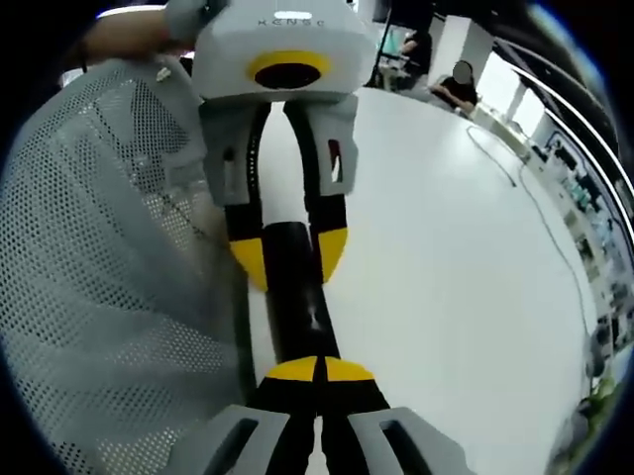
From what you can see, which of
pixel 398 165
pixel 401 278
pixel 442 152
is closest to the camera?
pixel 401 278

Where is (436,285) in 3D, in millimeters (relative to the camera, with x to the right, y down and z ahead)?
(115, 29, 179)

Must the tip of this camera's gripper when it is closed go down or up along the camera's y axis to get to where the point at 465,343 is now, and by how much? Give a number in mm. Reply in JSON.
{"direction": "down", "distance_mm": 29}

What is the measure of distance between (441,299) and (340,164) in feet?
0.497

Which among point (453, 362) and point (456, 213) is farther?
point (456, 213)

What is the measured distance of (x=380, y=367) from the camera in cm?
13.8

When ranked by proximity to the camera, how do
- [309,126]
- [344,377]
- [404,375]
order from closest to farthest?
[344,377], [309,126], [404,375]

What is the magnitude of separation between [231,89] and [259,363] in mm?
164

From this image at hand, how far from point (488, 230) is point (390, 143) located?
21.4 centimetres

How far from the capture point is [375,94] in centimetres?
49.9

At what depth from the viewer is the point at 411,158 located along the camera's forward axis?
291mm

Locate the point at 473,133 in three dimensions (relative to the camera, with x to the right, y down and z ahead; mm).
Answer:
(574, -453, 512)

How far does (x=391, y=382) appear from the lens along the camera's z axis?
0.433ft

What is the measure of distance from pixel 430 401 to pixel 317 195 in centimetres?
18.4

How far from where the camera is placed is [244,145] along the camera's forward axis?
102 millimetres

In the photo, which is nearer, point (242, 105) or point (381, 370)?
point (242, 105)

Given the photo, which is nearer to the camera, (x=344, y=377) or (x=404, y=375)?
(x=344, y=377)

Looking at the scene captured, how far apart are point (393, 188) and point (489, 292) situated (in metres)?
0.176

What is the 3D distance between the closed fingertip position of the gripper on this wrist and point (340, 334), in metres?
0.022

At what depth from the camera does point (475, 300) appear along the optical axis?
17.4 cm

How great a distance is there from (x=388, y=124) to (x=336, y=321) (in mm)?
408

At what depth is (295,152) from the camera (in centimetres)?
25.8

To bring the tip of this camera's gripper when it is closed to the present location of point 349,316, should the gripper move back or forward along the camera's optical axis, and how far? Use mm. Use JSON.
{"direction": "forward", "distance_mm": 29}

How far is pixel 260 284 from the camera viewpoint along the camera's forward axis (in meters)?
0.153

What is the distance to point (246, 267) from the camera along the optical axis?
0.142 m

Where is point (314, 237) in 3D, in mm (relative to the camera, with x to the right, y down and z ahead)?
(-2, -12, 143)

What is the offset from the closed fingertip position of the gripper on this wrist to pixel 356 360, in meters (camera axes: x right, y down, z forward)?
(0.017, 0.023, 0.012)
